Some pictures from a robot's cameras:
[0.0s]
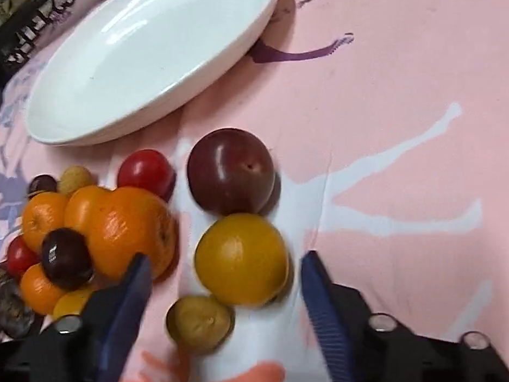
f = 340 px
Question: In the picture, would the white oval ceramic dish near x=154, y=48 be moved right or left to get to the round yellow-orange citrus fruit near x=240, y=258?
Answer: right

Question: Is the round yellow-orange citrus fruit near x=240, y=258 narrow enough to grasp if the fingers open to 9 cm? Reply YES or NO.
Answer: YES

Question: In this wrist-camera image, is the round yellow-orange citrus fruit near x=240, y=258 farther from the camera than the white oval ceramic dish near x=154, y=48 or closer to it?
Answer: closer

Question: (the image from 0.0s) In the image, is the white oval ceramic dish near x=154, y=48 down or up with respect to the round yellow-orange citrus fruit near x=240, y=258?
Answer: up

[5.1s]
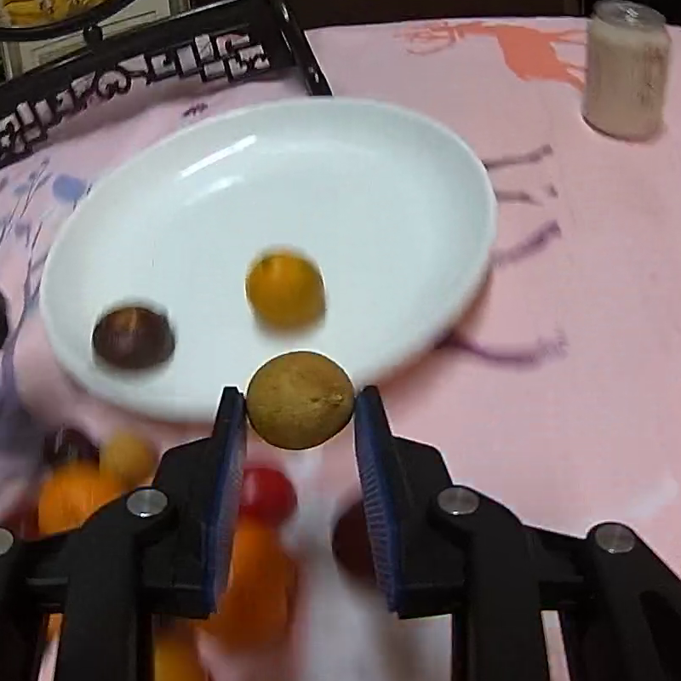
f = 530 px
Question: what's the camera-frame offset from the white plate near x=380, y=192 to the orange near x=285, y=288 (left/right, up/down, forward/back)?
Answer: 5.5 cm left; 5.6 cm down; 8.2 cm back

